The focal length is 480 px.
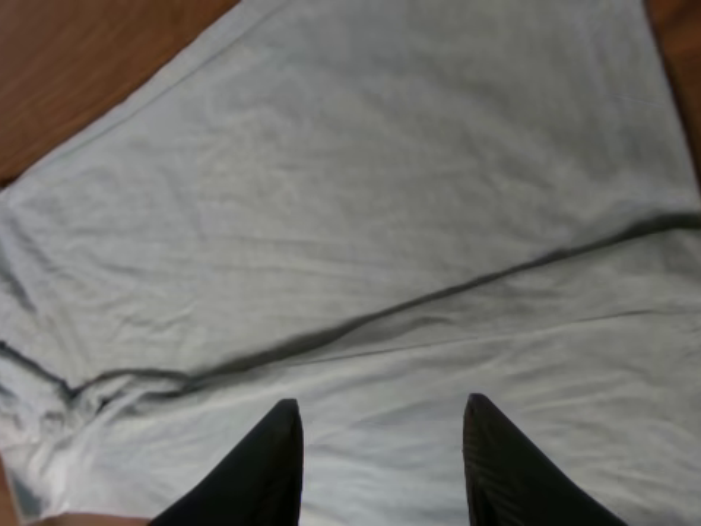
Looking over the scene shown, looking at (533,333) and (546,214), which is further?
(533,333)

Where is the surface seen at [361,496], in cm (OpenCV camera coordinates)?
(0.8, 15.4, 31.4)

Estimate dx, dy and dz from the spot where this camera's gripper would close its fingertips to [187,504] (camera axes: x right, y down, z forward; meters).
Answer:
(-0.026, -0.005, -0.036)

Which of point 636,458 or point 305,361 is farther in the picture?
point 305,361

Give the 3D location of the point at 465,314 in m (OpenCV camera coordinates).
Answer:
(0.055, 0.025, 0.225)

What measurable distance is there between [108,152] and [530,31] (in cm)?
24.9

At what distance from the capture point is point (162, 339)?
34.7cm

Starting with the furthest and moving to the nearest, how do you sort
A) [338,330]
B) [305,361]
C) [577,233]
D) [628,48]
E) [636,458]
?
[305,361] > [338,330] > [636,458] > [577,233] > [628,48]

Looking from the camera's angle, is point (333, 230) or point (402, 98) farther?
point (333, 230)

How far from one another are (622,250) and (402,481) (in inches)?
7.59

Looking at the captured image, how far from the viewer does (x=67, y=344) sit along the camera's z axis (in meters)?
0.414

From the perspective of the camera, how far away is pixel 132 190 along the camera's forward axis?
0.300 m

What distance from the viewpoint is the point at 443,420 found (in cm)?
25.6

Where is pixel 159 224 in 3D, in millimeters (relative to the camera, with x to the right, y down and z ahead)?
(-118, -24, 301)

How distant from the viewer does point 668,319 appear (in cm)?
18.2

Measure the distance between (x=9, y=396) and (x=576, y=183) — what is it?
0.580m

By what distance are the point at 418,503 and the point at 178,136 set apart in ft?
0.850

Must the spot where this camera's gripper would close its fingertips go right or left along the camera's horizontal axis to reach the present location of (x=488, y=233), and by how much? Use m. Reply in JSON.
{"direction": "right", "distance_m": 0.055}

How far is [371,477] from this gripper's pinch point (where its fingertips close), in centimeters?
23.0

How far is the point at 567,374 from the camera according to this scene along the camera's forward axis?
21.2 cm

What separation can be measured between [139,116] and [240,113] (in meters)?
0.072

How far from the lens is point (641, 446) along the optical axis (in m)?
0.209

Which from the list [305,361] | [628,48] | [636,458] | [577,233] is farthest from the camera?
[305,361]

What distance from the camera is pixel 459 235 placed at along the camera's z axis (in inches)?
8.32

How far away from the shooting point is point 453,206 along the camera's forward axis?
8.16 inches

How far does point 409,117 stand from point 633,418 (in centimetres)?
16.7

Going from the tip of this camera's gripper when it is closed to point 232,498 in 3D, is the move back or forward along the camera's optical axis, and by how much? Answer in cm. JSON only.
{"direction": "back", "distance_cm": 3.5}
